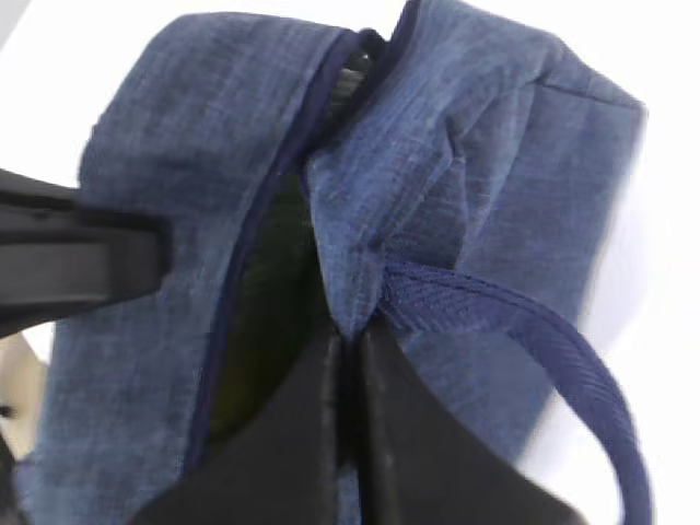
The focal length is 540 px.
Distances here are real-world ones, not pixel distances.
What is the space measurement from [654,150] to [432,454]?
0.28 metres

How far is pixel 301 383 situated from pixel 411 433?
22 millimetres

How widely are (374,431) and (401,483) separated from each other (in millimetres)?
14

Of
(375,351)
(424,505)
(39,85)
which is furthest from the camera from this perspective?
(39,85)

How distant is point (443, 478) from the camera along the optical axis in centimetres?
6.4

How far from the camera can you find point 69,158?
0.56 meters

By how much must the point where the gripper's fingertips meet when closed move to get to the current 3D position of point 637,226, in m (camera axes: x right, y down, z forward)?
(0.153, -0.034, 0.168)

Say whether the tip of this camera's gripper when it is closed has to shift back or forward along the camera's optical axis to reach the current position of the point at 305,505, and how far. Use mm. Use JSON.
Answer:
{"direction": "back", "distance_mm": 63}

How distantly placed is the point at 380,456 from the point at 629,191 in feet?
0.89

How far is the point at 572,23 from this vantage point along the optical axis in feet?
1.06

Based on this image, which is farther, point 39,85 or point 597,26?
point 39,85

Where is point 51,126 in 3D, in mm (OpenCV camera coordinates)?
(-327, -127, 589)

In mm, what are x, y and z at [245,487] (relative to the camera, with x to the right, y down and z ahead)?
(-12, 28, 62)

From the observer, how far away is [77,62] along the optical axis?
58.3cm

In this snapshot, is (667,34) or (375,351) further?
(667,34)

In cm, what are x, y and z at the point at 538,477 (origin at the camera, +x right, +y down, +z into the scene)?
(10.1, 12.8, 29.4)

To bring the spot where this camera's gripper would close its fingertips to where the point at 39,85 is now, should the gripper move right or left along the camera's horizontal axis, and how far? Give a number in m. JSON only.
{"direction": "left", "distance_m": 0.353}

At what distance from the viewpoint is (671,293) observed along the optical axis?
27.7cm

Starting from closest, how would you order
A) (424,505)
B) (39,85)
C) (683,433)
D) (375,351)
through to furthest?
(424,505) → (375,351) → (683,433) → (39,85)

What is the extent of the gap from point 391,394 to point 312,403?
0.50 inches

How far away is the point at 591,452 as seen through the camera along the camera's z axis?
28.5cm

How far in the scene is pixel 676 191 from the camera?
0.28 metres

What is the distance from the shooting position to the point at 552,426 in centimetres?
29.3

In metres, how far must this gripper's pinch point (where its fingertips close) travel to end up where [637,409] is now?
0.22

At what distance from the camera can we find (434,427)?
7.7 cm

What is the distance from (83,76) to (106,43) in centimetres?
4.4
